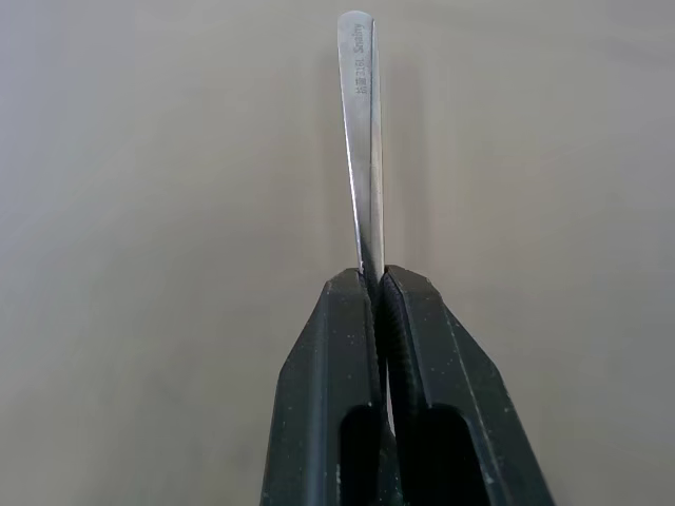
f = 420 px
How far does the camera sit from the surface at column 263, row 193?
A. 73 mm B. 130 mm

B.

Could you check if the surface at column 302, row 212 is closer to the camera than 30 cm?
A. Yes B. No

A.

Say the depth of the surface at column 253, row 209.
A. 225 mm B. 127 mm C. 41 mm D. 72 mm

B.

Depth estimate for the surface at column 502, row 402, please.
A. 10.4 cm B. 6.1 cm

B.

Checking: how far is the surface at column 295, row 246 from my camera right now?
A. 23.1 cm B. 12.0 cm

B.

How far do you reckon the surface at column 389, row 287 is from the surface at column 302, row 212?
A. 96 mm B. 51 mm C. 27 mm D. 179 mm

B.

